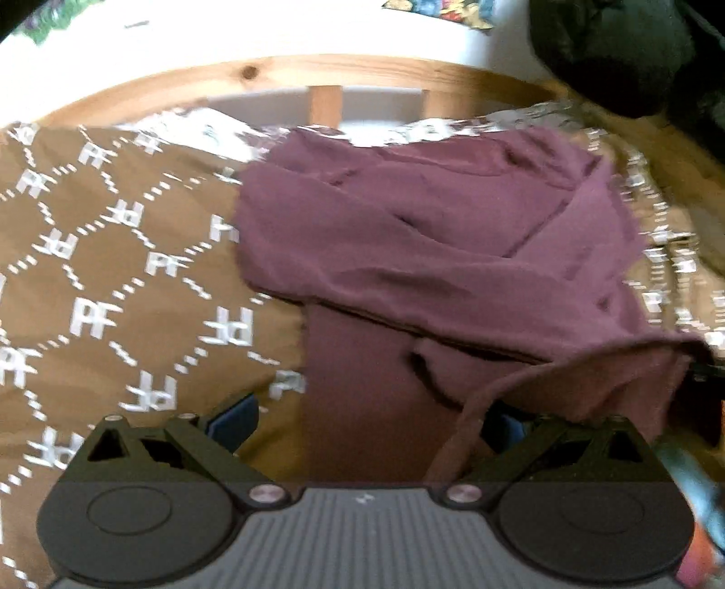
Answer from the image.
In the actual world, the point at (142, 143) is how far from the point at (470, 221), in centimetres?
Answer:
35.6 cm.
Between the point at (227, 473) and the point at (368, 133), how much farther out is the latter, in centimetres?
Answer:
39.6 cm.
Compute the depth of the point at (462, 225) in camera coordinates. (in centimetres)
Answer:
31.6 cm.
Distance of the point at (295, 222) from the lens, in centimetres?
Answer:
27.5 cm.
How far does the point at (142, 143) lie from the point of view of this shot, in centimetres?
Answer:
26.0 cm.
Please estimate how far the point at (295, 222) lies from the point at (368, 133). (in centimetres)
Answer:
28.0 cm.
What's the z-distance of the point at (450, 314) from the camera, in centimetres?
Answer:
24.5 cm.
